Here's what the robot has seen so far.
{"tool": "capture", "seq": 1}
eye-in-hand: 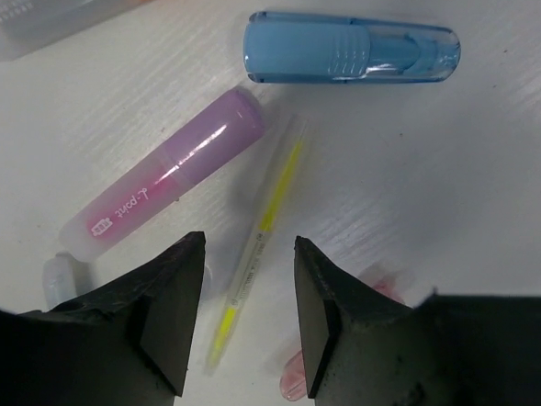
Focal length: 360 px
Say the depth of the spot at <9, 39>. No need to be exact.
15 centimetres

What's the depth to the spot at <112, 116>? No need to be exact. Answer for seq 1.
17 centimetres

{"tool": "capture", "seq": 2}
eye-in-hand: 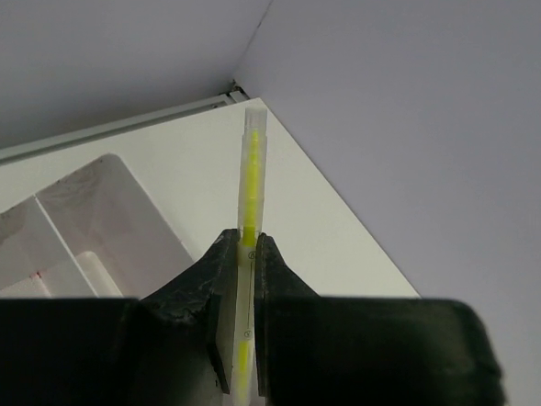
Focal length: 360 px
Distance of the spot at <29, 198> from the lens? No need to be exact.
19 centimetres

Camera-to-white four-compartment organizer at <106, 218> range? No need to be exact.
24 centimetres

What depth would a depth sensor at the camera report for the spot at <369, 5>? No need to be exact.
39 centimetres

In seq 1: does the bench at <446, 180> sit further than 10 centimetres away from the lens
yes

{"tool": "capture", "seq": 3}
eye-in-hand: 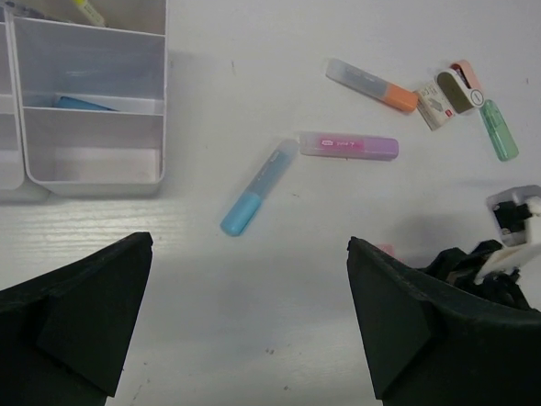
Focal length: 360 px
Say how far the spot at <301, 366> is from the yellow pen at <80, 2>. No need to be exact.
37 centimetres

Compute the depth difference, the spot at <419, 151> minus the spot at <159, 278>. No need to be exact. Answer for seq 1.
7 centimetres

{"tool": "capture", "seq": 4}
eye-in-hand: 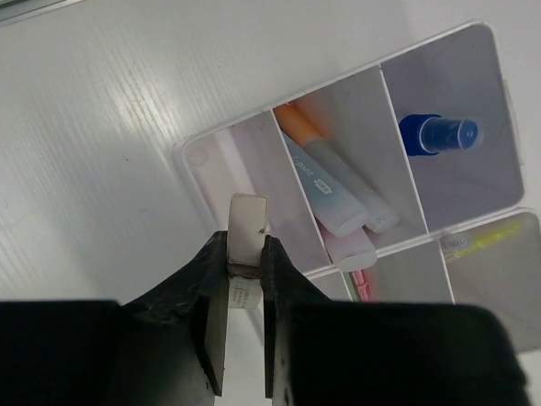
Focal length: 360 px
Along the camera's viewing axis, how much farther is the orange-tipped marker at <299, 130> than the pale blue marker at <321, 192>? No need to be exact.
4 centimetres

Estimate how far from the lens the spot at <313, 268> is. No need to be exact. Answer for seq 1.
10 centimetres

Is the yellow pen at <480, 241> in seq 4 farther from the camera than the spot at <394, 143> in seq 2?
no

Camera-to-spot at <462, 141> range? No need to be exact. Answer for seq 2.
38 centimetres

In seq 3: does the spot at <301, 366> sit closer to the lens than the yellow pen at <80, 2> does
no

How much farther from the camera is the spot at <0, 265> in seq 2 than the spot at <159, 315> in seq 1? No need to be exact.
14 centimetres

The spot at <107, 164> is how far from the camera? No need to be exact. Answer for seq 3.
33 centimetres

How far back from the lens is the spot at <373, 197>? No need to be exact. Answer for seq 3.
42 centimetres

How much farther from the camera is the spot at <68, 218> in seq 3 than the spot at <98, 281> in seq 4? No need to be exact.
7 centimetres

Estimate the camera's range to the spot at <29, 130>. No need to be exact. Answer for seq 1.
17 centimetres

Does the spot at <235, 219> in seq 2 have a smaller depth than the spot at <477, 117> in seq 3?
yes

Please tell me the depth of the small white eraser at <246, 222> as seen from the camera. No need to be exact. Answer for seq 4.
13 centimetres

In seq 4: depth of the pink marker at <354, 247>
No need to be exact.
19 centimetres

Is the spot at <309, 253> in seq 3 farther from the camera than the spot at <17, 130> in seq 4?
yes

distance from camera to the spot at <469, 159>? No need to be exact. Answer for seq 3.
47 centimetres

